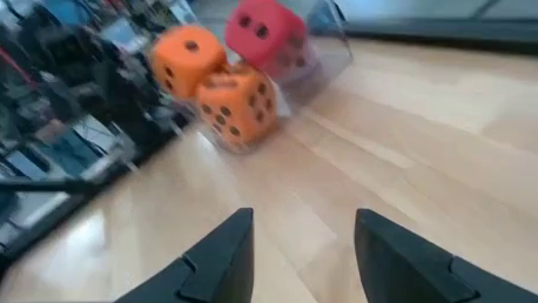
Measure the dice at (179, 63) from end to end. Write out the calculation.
Actual span ≈ 10.5 cm
Endpoints: (159, 86), (210, 32)
Apparent span = √((210 - 159)² + (86 - 32)²) = 74 px
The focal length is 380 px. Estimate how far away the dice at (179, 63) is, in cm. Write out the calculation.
Depth = focal length × actual span / apparent span = 380 × 10.5 / 74 = 53.9 cm
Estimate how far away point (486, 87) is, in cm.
34.8
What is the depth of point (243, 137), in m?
0.508
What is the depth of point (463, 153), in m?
0.307
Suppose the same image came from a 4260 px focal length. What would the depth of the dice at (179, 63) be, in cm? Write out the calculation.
Depth = focal length × actual span / apparent span = 4260 × 10.5 / 74 = 604.5 cm
